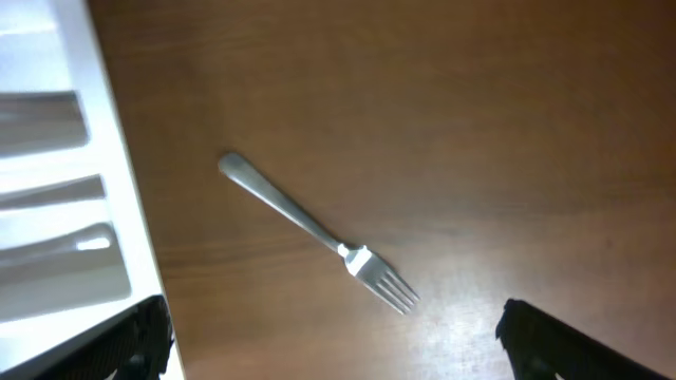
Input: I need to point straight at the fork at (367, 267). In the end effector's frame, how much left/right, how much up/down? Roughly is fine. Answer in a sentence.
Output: In the tool frame, pointing the fingers straight at the fork at (367, 267) calls for a shift of 26 mm right and 108 mm down.
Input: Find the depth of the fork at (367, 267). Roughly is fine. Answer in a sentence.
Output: The depth of the fork at (367, 267) is 287 mm.
